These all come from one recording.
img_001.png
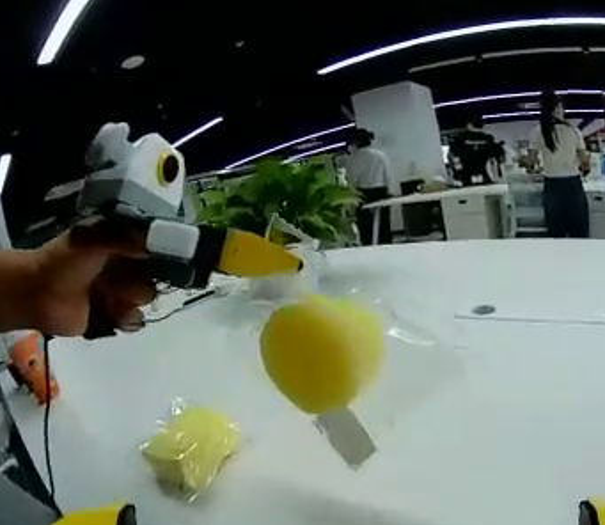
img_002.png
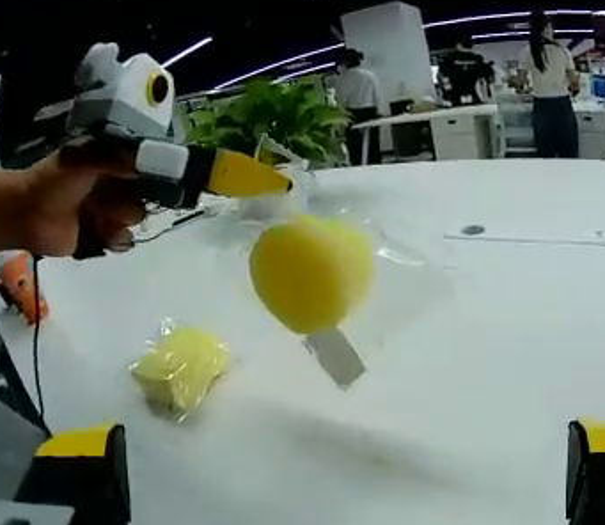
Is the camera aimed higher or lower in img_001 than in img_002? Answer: higher
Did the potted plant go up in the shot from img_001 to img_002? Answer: yes
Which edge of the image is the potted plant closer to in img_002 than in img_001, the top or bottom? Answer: top
